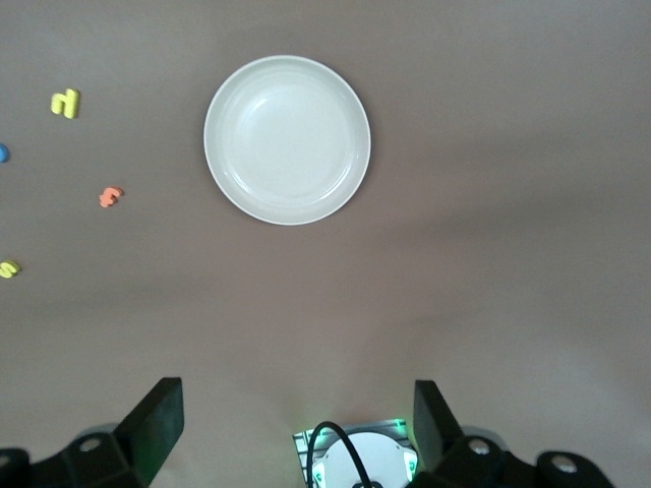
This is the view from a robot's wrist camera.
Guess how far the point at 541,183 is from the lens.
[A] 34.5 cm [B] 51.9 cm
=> B
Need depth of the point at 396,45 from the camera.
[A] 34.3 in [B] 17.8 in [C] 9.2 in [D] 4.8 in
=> B
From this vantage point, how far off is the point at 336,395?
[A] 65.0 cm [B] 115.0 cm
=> A
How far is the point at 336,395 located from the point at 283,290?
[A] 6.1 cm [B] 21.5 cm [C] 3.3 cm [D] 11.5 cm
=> B
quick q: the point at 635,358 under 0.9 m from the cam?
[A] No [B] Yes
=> B
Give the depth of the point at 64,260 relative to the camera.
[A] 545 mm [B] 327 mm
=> A
